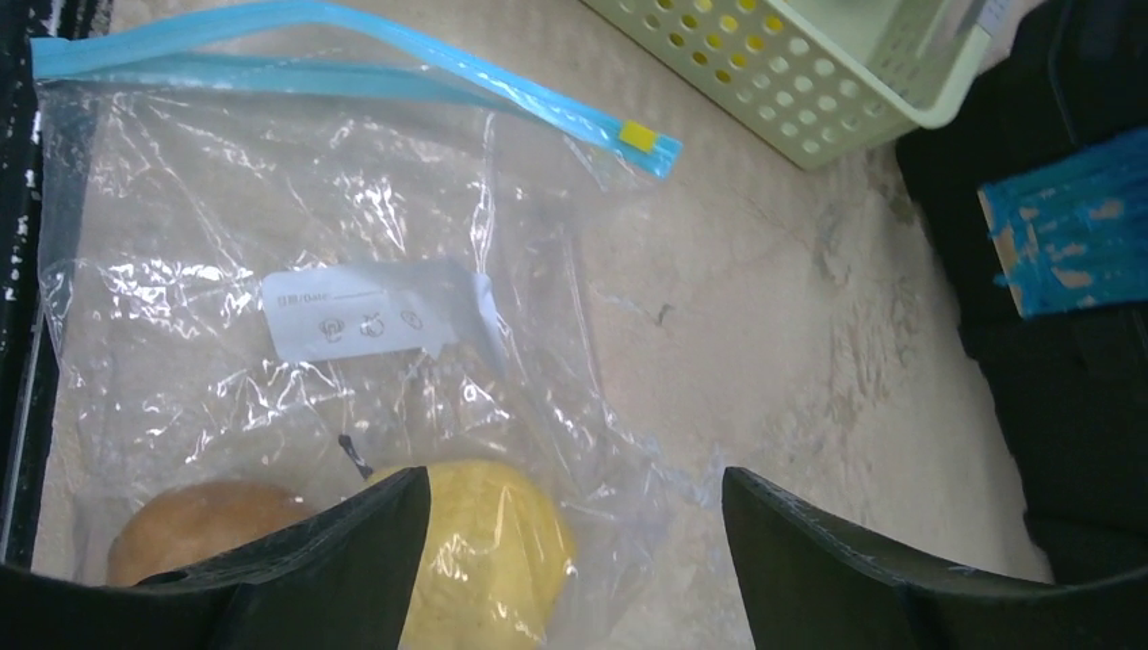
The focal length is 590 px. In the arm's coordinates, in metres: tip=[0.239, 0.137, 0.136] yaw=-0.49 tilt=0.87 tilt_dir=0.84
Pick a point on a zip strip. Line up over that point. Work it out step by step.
Zip strip: at (65, 60)
Going straight down, the gripper lands at: (499, 438)
Offset right in the picture ≈ -0.172 m
Offset up in the picture ≈ 0.151 m
Picture right, in the arm's axes = (cos(yaw), sin(yaw)) = (cos(-0.49), sin(-0.49)) = (0.882, -0.471)
Picture up, in the arm's axes = (-sin(yaw), cos(yaw)) = (0.471, 0.882)
Move = offset right · picture right + offset up · picture up = -0.172 · (0.882, -0.471) + 0.151 · (0.471, 0.882) = (-0.081, 0.214) m
Target = tip + move = (0.239, 0.137) + (-0.081, 0.214) = (0.158, 0.351) m
Distance to move = √((-0.081)² + 0.214²) = 0.229 m
Lined up before the move (within 0.02 m)? 0.229 ≥ 0.02, so no
